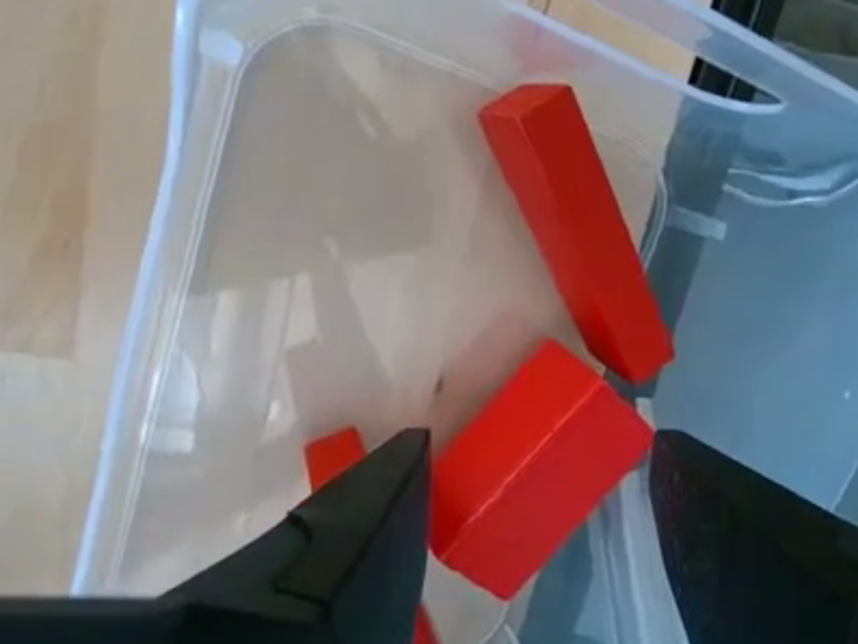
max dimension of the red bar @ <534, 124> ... 7.8 centimetres
